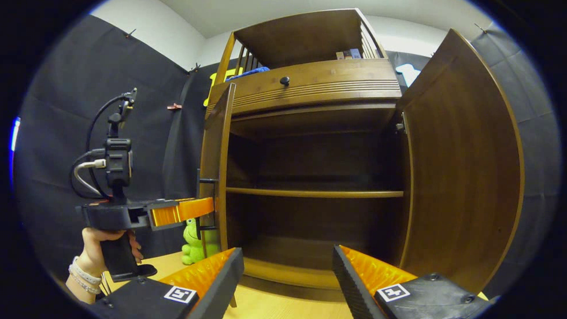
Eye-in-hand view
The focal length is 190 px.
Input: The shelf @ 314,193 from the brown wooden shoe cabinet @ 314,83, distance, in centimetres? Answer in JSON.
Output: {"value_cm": 30.6}
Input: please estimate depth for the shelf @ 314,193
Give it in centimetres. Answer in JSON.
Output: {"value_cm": 39.4}
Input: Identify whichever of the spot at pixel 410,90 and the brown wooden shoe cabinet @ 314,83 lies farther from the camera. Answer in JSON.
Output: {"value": "brown wooden shoe cabinet @ 314,83"}
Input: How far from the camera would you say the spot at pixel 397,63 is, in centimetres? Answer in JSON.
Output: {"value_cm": 84.6}
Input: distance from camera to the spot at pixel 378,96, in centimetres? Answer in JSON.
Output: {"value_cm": 36.1}
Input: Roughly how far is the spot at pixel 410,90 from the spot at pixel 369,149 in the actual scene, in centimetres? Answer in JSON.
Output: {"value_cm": 44.5}
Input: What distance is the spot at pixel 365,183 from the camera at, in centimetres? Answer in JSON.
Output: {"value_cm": 66.8}
